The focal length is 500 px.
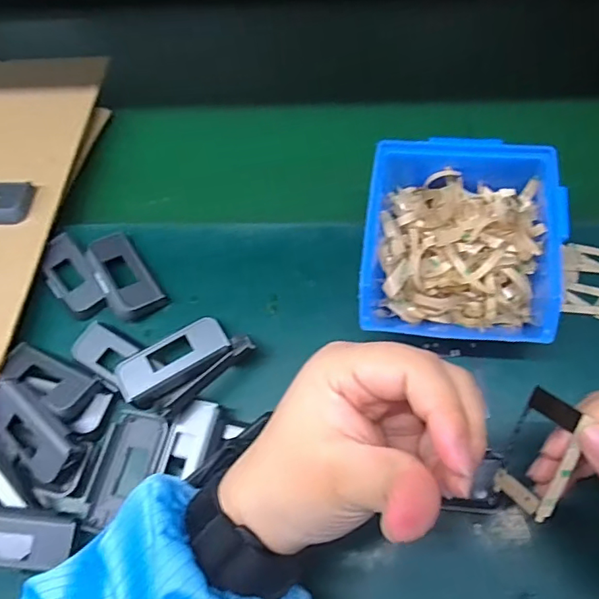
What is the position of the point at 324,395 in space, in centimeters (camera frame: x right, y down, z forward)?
(1.2, 3.9, 20.5)

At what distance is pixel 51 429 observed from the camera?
34.9 cm

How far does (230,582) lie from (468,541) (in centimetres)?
14.9

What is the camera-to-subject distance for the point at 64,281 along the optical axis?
0.42m

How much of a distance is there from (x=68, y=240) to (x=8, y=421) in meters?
0.14

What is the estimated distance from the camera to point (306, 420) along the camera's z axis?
20.8cm

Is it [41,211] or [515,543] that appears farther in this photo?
[41,211]

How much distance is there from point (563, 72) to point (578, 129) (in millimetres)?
203

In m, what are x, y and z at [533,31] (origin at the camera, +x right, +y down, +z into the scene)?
(0.311, -0.352, 0.641)

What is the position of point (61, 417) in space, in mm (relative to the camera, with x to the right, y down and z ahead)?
(-152, 79, 358)

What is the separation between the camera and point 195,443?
337 millimetres

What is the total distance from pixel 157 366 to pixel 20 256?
0.15 m

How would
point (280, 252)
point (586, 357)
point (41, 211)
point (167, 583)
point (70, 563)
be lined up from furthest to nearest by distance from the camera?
point (41, 211), point (280, 252), point (586, 357), point (70, 563), point (167, 583)

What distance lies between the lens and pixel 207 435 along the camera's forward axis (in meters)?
0.33

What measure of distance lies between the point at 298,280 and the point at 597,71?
0.49 metres

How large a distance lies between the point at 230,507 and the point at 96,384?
0.612 feet

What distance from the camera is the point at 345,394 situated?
0.20 metres

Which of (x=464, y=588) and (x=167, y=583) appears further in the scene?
(x=464, y=588)

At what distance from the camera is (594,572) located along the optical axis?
0.852 feet

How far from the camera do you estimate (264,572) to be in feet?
0.71

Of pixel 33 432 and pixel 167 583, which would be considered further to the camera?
pixel 33 432

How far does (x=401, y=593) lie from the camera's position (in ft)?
0.94

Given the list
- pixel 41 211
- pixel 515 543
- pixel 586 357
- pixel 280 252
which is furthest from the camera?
pixel 41 211
